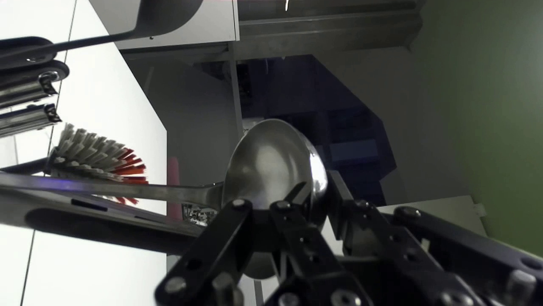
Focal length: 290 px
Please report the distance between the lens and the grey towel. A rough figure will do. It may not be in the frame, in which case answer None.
None

Where in the image can you see a brush? It may not be in the frame, in which case answer None.
(x=100, y=159)

